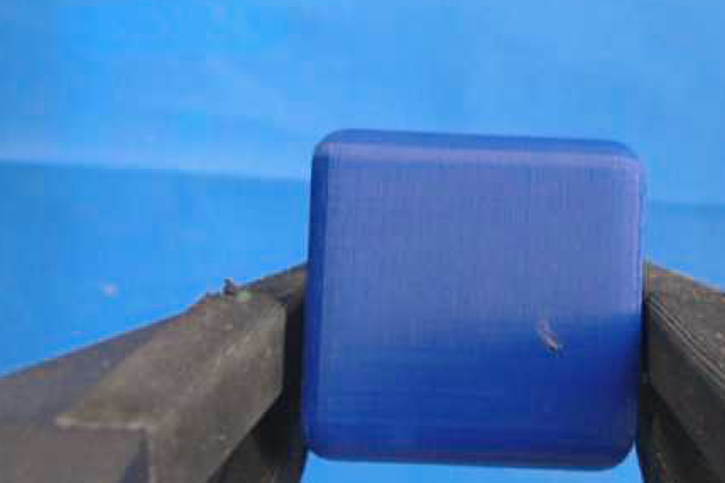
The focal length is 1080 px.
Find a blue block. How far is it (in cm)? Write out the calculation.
Pixel: (474, 301)
Endpoints: (307, 293), (640, 306)
Size in pixels = √((640 - 307)² + (306 - 293)²) = 333 px
True size ≈ 4.2 cm
Depth = focal length · true size / size in pixels = 1080 · 4.2 / 333 = 13.6 cm
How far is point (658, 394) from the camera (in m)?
0.143
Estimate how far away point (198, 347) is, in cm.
11.7
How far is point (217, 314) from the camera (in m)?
0.129
